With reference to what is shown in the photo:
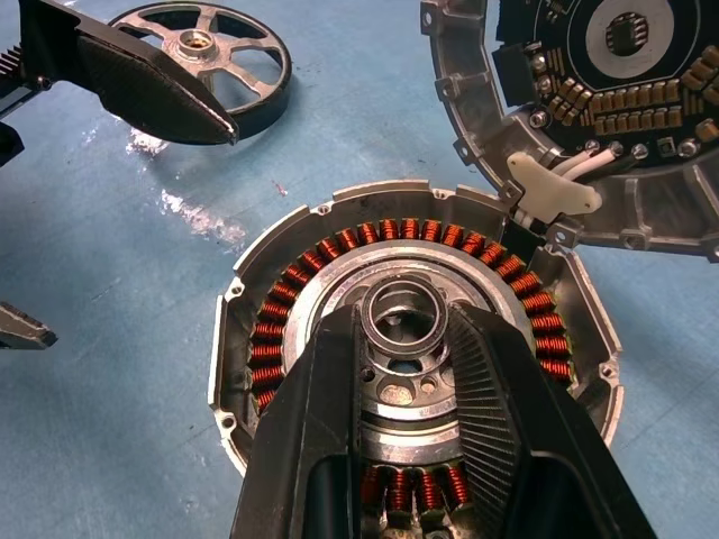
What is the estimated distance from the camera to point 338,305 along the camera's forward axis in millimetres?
116

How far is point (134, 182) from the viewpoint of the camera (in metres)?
0.200

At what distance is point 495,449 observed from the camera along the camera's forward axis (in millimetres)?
69

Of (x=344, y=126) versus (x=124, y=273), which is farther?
(x=344, y=126)

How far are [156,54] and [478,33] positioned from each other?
9.6 centimetres

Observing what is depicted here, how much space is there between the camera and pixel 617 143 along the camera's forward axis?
0.100 meters

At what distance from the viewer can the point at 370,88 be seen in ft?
0.737

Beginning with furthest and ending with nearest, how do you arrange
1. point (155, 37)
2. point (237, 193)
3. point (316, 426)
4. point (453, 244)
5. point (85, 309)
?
point (155, 37) > point (237, 193) > point (85, 309) > point (453, 244) > point (316, 426)

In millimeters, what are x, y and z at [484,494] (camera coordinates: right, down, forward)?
(22, 38, 73)

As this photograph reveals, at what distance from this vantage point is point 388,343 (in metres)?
0.101

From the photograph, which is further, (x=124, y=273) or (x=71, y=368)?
(x=124, y=273)

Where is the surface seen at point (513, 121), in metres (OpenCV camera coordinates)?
(0.041, -0.038, 0.113)

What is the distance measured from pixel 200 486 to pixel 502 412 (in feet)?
0.314

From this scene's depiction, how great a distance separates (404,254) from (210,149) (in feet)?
0.415

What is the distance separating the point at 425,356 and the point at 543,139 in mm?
62

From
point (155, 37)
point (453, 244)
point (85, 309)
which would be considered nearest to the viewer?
point (453, 244)

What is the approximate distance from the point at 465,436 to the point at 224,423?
5.3cm

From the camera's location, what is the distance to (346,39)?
25.3 cm

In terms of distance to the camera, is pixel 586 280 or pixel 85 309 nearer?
pixel 586 280

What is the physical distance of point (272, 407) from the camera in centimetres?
7.0

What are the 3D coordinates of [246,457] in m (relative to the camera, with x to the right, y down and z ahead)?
(-0.023, 0.040, 0.094)

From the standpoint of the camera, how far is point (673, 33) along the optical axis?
8.3 cm

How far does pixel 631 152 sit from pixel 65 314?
18.5cm
